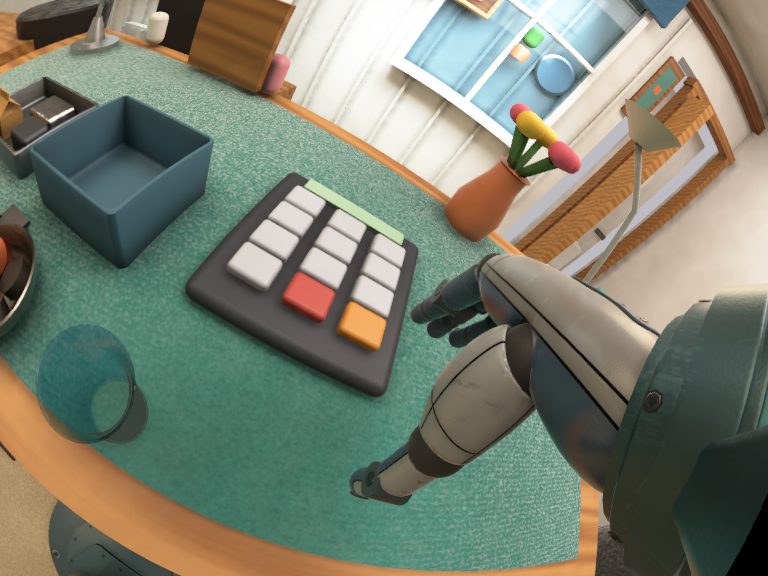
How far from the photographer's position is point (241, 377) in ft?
0.775

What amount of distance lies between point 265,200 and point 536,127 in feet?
1.315

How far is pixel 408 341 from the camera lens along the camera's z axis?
0.356m

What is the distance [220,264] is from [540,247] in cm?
221.9

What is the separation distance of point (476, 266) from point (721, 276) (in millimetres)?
2371

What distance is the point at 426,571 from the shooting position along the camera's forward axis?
0.677 feet

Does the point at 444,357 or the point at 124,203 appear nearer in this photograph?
the point at 124,203

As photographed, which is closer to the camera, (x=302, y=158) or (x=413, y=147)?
(x=302, y=158)

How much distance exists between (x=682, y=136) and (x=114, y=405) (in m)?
2.419

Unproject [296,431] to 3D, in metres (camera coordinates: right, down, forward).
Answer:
(-0.075, 0.123, 0.235)

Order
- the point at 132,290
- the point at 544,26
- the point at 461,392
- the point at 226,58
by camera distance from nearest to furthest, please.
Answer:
the point at 461,392 < the point at 132,290 < the point at 226,58 < the point at 544,26

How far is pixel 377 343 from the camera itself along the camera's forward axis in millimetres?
290

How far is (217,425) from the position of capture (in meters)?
0.203

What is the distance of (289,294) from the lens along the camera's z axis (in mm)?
268

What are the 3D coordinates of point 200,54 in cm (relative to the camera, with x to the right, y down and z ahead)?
(-37.8, -48.1, 41.9)

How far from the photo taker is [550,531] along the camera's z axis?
0.950 feet

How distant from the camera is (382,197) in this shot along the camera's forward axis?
0.499m

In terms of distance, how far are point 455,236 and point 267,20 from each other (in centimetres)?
54.4

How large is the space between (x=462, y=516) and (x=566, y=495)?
232 mm

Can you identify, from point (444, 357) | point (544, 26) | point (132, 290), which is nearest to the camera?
point (132, 290)

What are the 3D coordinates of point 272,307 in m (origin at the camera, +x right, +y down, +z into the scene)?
(-0.102, 0.018, 0.267)

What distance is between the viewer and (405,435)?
285 mm

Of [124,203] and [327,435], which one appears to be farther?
[327,435]
